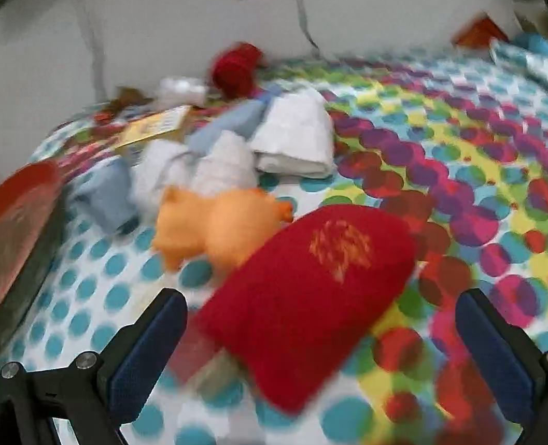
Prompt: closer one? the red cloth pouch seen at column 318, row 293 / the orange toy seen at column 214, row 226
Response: red cloth pouch

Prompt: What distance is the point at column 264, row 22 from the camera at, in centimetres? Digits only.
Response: 38.2

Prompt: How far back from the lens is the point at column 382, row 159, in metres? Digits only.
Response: 0.234

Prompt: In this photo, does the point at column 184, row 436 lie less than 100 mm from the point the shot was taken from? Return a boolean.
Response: False

